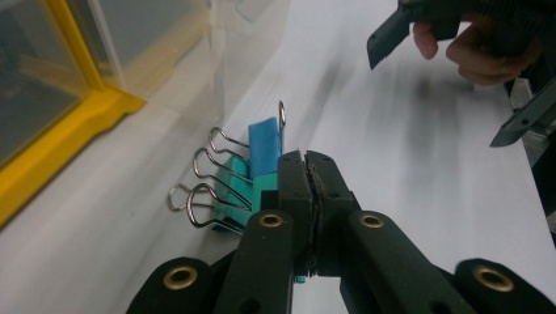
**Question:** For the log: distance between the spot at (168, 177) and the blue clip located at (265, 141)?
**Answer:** 0.067 m

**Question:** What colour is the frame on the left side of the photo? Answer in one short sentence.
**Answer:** The frame is yellow.

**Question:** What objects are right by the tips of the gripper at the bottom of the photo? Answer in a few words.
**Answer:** Binder clips

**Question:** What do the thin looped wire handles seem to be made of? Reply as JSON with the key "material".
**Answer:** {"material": "metal"}

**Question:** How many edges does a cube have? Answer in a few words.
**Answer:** 12 edges

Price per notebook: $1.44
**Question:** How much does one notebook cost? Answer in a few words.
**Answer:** $1.44

